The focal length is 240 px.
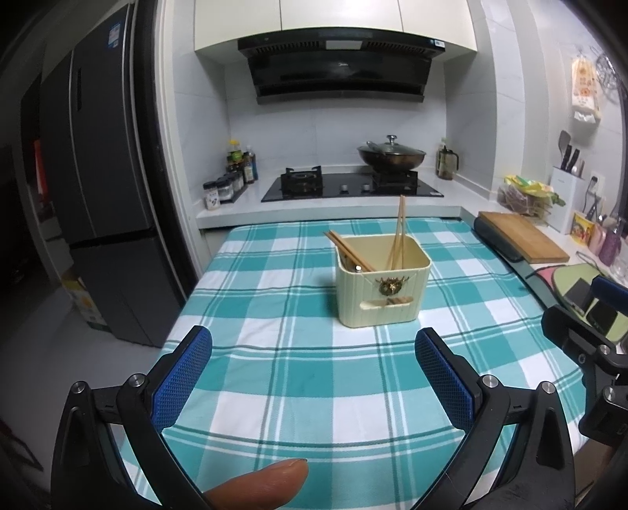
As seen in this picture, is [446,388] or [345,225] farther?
[345,225]

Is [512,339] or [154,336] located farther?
[154,336]

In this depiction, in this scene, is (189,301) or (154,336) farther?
(154,336)

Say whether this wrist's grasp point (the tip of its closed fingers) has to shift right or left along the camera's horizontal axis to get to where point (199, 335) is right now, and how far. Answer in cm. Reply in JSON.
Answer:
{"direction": "left", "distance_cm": 5.0}

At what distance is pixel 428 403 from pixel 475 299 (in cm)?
28.9

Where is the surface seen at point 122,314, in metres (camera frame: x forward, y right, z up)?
(1.112, -1.151, -0.332)

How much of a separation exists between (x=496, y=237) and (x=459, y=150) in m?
0.75

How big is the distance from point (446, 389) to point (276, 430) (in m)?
0.29

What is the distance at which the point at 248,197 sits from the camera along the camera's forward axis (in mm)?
1009

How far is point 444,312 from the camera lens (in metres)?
0.44

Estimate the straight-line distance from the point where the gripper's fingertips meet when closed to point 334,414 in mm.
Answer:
248

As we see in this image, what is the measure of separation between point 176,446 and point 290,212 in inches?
29.83

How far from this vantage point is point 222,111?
105.7cm

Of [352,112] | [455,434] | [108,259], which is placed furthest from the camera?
[352,112]

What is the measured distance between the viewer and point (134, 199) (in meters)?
0.75

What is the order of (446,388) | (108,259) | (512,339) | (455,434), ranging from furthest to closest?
(108,259) → (512,339) → (455,434) → (446,388)

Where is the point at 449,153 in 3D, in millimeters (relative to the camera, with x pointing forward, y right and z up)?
(1081, 754, 581)

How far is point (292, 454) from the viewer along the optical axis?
0.788 feet

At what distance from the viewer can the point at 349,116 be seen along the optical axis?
1.15 meters

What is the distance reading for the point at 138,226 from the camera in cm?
81.4

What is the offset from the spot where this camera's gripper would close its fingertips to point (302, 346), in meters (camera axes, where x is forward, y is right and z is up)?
(0.275, -0.016, -0.117)

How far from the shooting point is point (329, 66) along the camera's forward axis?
2.853 ft

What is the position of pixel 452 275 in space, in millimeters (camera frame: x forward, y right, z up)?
(537, 354, -40)

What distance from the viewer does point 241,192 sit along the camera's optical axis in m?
1.07

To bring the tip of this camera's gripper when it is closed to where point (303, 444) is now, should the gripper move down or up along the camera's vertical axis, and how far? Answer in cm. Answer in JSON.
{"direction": "down", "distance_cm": 21.2}

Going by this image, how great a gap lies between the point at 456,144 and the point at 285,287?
122.5 cm

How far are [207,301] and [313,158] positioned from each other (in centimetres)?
105.0
